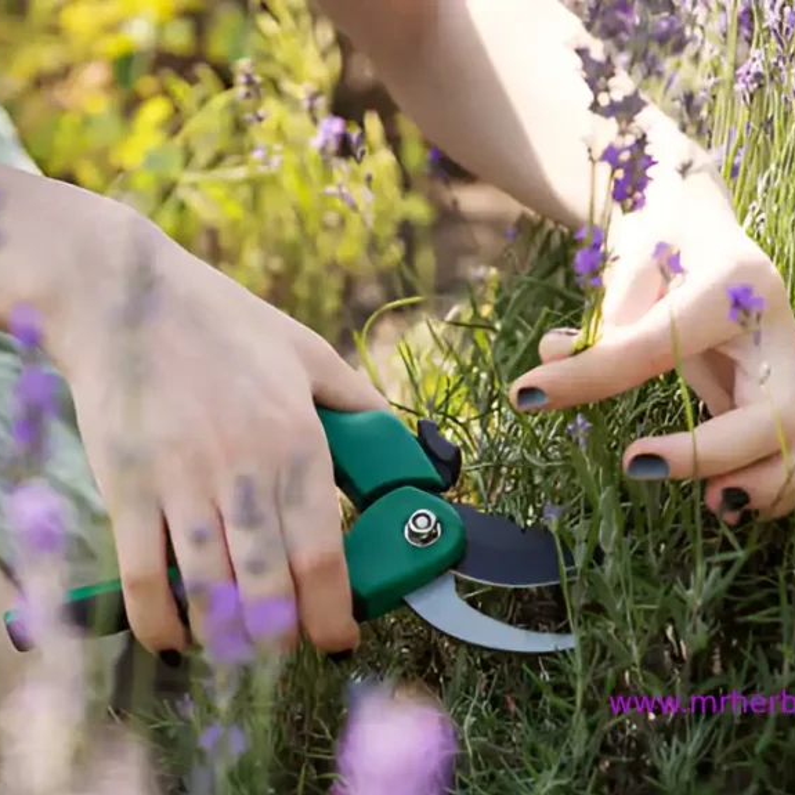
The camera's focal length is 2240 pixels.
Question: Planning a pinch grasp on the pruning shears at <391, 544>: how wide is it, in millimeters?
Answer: 68 millimeters

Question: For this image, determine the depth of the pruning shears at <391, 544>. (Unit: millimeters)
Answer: 769 millimeters

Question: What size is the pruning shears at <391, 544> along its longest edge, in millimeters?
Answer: 191 millimeters

